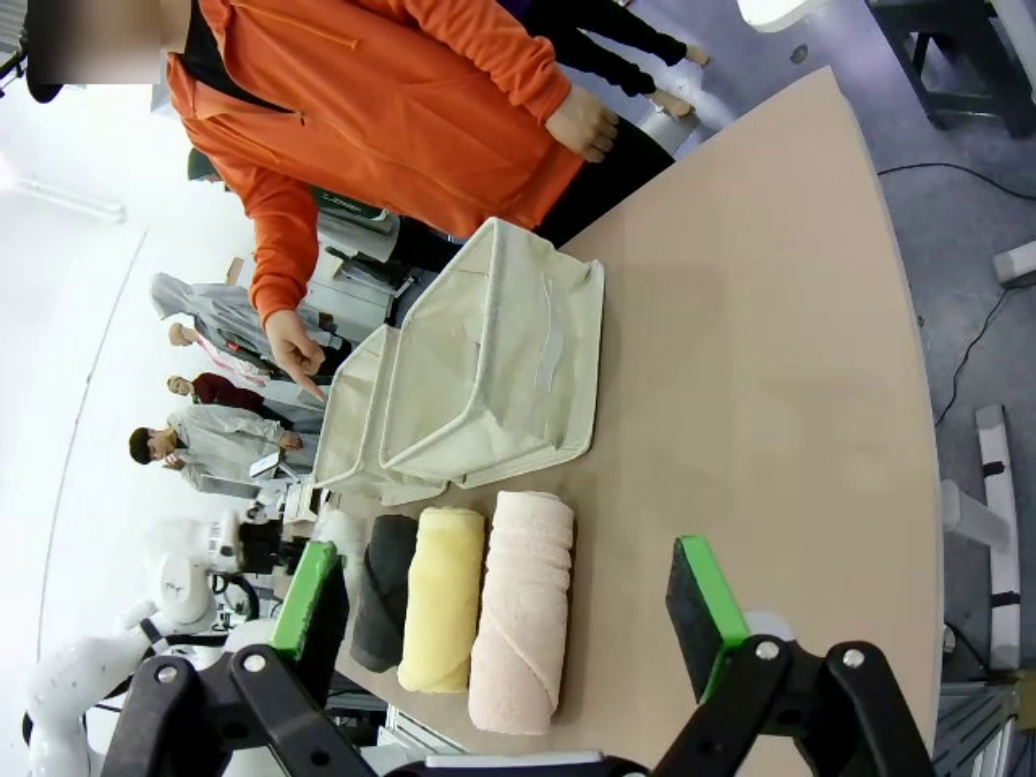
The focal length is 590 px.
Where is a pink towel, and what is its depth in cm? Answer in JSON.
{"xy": [520, 646], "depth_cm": 46.1}
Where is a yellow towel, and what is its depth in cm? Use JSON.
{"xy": [450, 534], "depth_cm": 64.0}
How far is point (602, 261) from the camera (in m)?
0.62
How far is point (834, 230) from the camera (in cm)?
36.8
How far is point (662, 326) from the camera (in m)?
0.51
